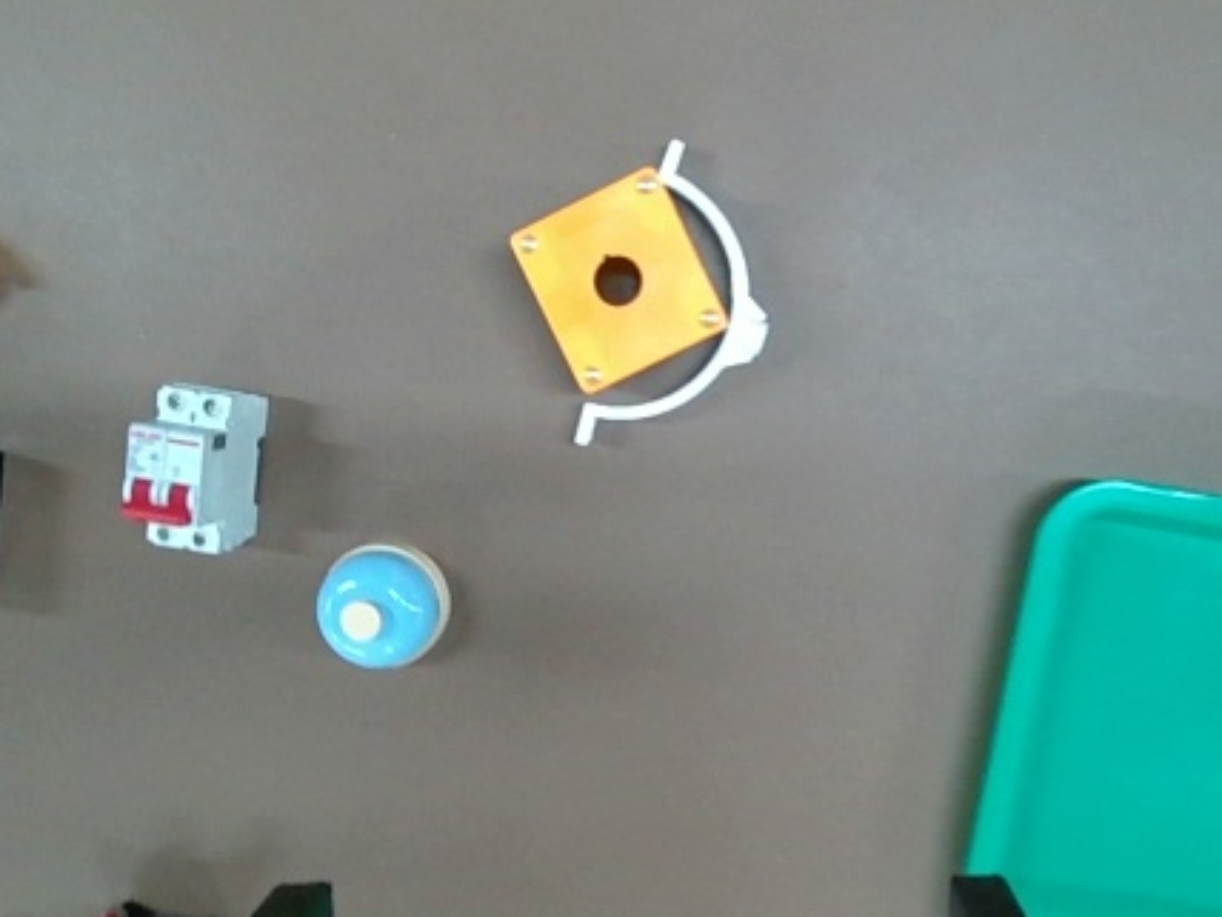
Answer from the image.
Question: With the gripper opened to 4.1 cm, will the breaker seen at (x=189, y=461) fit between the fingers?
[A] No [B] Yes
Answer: [A]

